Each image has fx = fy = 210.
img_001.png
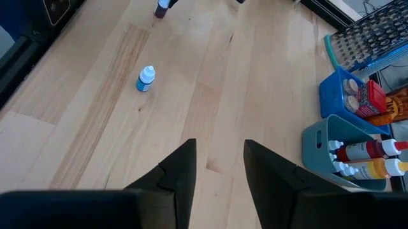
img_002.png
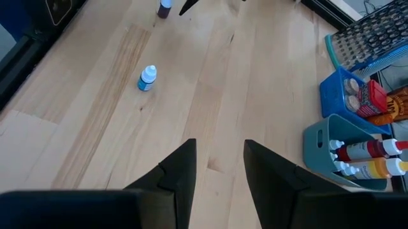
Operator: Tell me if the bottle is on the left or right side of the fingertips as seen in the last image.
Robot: right
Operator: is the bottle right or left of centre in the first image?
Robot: right
